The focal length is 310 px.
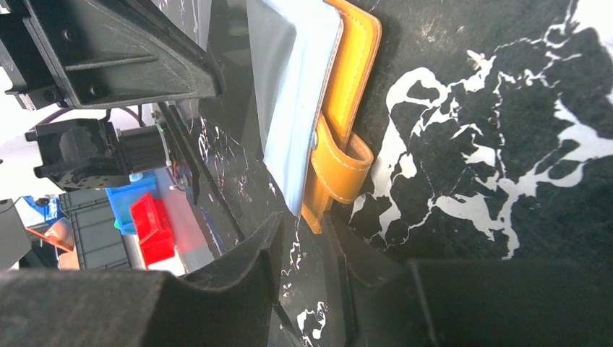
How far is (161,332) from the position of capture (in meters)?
0.04

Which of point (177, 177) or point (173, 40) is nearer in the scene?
point (173, 40)

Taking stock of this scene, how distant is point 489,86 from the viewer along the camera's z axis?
7.6cm

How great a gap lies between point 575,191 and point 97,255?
290.3 centimetres

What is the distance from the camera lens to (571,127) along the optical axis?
0.07 m

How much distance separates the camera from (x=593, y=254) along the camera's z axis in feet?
0.22

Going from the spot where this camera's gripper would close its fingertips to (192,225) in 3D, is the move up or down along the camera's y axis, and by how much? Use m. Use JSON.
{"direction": "down", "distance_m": 0.060}

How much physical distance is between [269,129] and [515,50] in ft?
0.36

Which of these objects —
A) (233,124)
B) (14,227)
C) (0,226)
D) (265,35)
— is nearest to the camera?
(265,35)

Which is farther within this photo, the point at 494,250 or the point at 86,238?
the point at 86,238

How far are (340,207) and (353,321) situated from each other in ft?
0.26

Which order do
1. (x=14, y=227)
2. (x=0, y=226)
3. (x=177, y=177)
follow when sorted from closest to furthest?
1. (x=177, y=177)
2. (x=0, y=226)
3. (x=14, y=227)

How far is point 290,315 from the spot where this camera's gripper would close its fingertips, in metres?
0.13

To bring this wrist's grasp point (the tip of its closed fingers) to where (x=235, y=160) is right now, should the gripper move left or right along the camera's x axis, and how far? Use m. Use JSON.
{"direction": "left", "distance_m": 0.055}

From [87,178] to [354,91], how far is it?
0.39m

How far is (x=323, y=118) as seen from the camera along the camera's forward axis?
0.12 m

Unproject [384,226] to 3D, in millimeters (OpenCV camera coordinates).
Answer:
(30, 19, 122)

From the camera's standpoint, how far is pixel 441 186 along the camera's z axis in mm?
95

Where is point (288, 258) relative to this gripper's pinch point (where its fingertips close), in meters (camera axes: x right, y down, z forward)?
(-0.010, 0.036, 0.062)

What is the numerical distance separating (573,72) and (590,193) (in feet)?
0.08

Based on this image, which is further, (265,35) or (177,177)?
(177,177)

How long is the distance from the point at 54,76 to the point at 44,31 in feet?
0.08

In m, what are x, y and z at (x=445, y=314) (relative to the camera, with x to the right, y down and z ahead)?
(0.014, 0.014, 0.031)

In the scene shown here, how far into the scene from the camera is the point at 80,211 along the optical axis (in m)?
2.50

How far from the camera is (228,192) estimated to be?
0.950 ft

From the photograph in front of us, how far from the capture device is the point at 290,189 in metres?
0.15

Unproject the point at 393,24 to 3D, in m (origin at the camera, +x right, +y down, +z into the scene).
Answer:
(0.026, -0.046, 0.094)
